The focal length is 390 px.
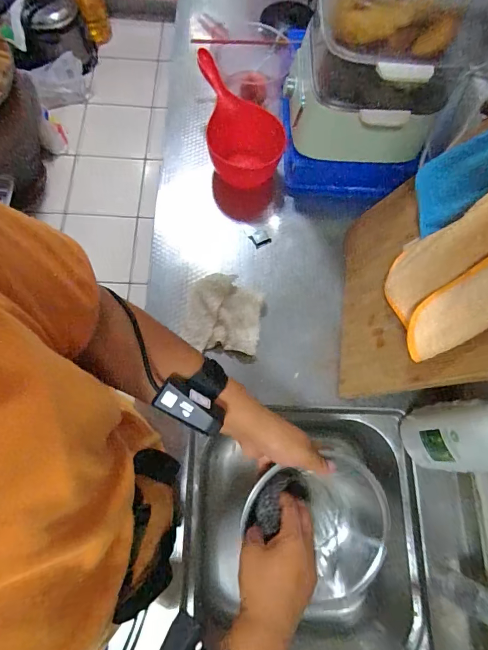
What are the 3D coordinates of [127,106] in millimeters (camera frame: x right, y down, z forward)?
(-567, -1062, 1882)

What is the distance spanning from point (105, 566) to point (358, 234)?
0.627 meters

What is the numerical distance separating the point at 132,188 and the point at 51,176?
1.122 ft

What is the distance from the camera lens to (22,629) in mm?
209

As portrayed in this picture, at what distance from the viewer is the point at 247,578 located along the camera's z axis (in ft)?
1.218

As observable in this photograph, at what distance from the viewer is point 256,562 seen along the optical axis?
37.9 cm

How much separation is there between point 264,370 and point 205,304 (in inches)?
5.96

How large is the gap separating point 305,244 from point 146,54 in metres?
1.808

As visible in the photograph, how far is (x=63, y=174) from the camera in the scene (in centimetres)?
169.2

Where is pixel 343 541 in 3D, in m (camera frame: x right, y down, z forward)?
(0.127, 0.277, 0.500)

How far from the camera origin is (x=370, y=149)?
671 mm

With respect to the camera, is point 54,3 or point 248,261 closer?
point 248,261

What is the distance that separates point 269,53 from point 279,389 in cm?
69.9

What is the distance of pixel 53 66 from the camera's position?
5.947ft

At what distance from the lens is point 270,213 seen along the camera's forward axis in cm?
77.8

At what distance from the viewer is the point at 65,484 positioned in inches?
9.27

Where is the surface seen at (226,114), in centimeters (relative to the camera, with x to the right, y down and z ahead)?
(-3.4, -40.4, 74.5)

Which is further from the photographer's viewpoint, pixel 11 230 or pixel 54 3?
pixel 54 3

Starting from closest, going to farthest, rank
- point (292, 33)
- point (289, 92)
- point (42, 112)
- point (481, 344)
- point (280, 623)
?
1. point (280, 623)
2. point (481, 344)
3. point (289, 92)
4. point (292, 33)
5. point (42, 112)

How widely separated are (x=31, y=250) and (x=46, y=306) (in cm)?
4.3

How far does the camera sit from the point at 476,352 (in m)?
0.436

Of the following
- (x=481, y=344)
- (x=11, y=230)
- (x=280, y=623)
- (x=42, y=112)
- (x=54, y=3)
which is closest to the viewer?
(x=11, y=230)

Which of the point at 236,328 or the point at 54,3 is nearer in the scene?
the point at 236,328
